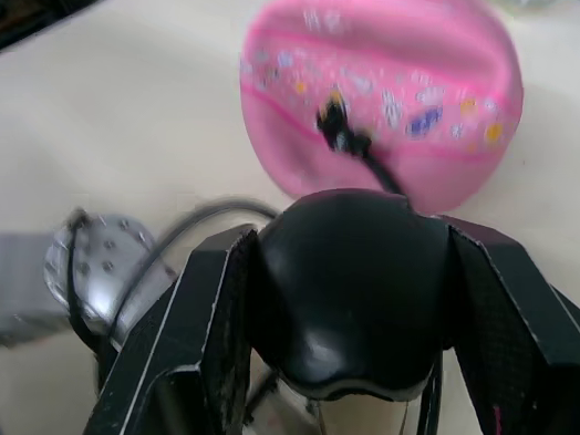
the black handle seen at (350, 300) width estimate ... 3.7 centimetres
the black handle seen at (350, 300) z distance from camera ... 7.4 centimetres
